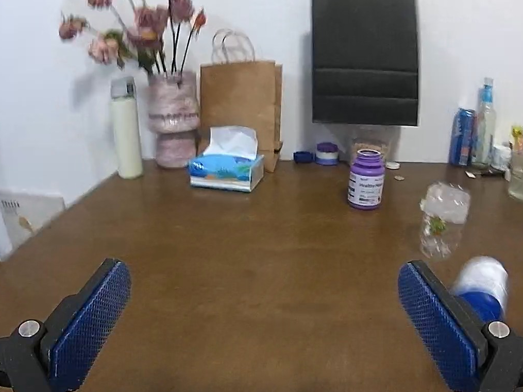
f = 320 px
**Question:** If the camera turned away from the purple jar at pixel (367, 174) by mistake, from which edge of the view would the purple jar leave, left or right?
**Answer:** right

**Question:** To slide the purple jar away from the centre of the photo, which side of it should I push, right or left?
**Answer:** left

